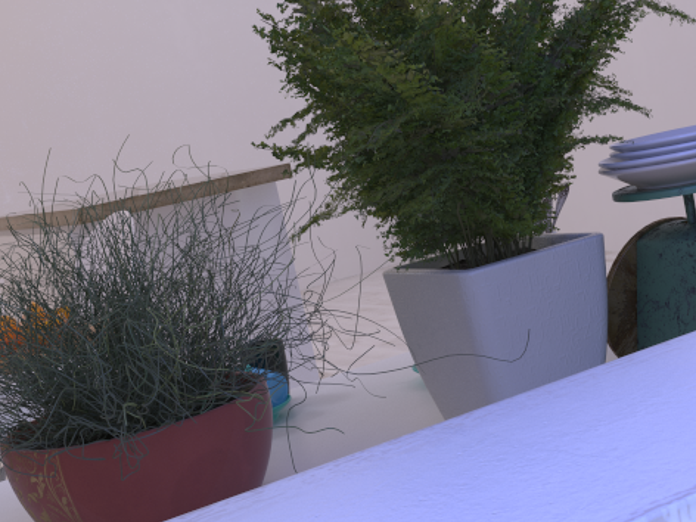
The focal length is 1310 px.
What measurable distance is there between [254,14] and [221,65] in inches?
14.6

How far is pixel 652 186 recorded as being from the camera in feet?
3.85

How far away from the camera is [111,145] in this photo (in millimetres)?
7278

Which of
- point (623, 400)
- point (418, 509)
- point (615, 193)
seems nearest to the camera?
point (418, 509)

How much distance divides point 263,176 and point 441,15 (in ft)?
9.52

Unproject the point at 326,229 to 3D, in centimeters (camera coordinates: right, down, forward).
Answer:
(-12, -19, 786)

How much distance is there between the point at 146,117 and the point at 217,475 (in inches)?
252

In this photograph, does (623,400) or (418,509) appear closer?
(418,509)

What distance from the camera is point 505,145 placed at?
1162 millimetres

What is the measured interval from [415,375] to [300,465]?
0.34 m

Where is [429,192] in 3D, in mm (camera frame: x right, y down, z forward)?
(71, -60, 1135)

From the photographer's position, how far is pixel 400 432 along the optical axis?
4.40ft

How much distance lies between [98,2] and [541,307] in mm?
6424

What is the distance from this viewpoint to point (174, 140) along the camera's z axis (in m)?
7.44

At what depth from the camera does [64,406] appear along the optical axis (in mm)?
1168

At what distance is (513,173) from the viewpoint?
3.86 feet

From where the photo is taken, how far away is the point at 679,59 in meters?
5.88

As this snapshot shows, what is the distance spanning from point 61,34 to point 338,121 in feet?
20.4

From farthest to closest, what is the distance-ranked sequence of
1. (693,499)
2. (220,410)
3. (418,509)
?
(220,410) > (418,509) > (693,499)

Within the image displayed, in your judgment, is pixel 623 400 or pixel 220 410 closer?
pixel 623 400

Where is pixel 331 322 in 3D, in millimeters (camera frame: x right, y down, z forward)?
(-77, 294, 6325)

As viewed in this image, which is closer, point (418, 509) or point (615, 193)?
point (418, 509)

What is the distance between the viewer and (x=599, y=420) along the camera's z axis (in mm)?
515
